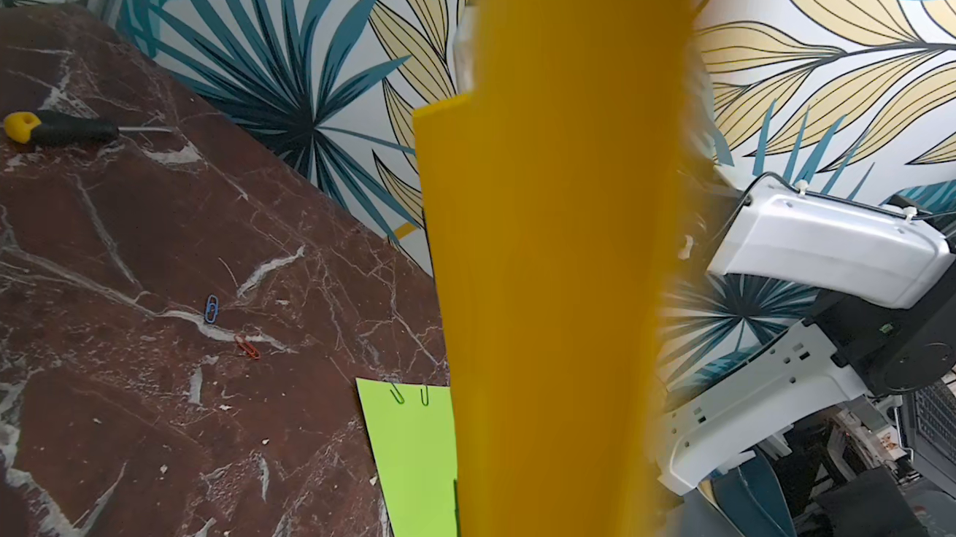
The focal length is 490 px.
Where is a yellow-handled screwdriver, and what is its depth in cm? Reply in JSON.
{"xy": [59, 128], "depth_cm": 41.9}
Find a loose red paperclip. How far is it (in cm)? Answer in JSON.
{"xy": [245, 347], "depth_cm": 44.2}
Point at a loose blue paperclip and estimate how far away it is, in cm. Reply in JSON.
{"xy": [211, 308], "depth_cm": 44.1}
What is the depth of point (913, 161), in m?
0.650
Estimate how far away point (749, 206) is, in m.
0.310
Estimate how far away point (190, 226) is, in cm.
48.2
